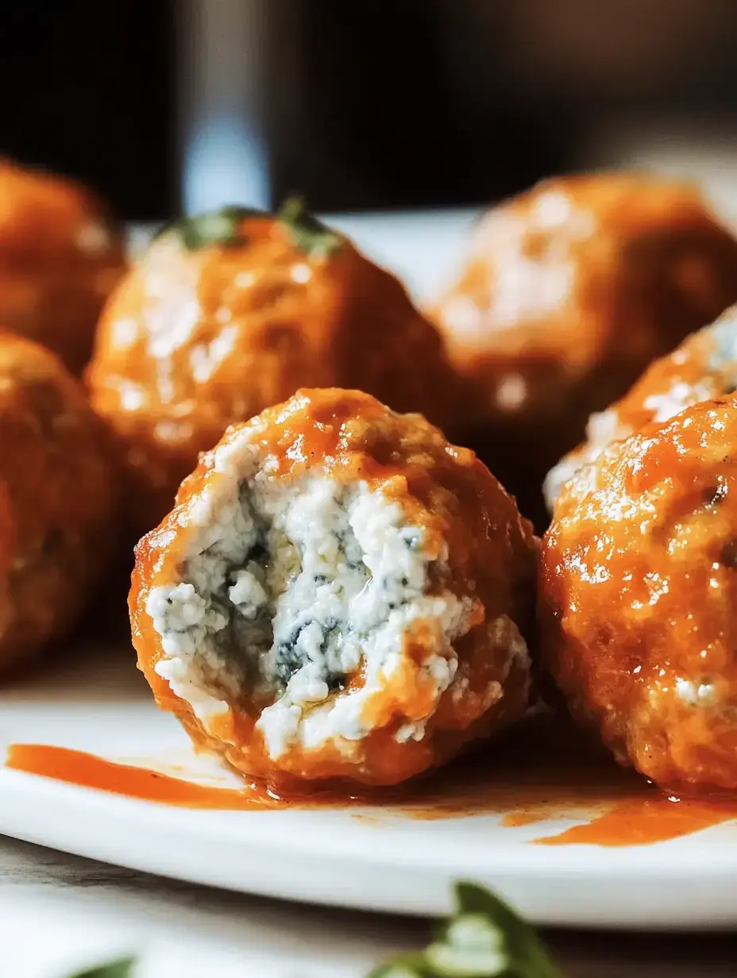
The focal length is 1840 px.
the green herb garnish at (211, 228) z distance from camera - 235 mm
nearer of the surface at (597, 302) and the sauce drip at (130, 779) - The sauce drip at (130, 779)
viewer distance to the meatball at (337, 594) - 175 mm
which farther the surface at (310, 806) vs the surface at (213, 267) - The surface at (213, 267)
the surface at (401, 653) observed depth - 169 mm
